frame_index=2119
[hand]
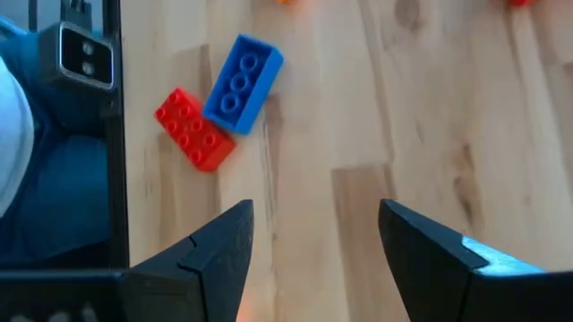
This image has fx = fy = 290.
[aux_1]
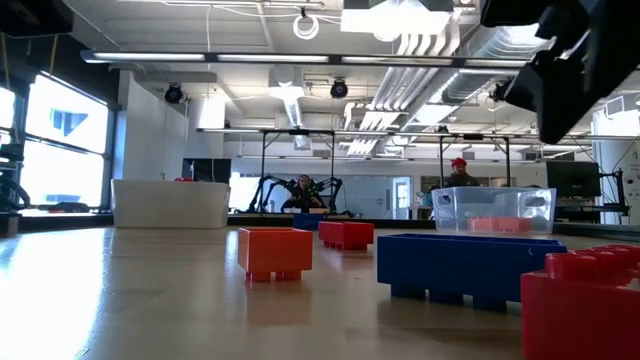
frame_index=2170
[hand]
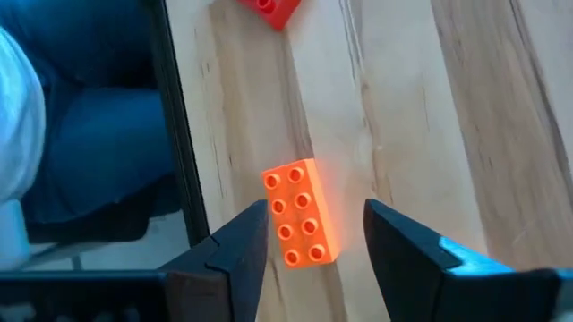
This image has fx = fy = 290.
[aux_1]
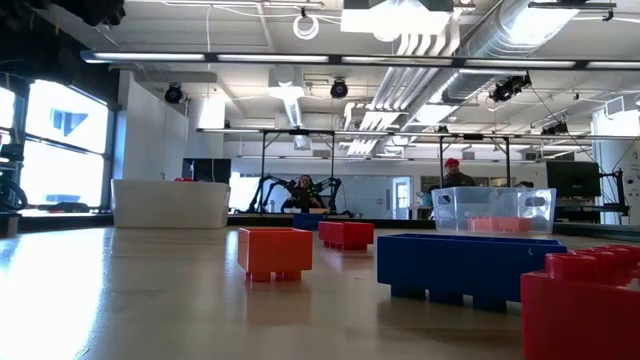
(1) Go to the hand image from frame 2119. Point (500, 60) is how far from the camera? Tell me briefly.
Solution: Close to 17.4 cm.
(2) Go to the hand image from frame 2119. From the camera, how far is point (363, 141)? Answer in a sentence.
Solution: The camera is 19.5 cm from point (363, 141).
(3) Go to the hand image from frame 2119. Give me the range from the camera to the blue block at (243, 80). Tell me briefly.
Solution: 20.7 cm.
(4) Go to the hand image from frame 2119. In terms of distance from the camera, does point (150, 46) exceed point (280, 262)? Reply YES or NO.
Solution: YES
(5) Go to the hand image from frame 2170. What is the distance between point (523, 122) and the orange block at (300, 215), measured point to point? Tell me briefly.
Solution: roughly 13.4 cm
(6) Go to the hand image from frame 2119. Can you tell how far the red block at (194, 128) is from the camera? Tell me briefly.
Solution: Estimated at 21.2 cm.
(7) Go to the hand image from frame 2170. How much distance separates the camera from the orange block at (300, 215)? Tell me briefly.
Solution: 18.2 cm, roughly.
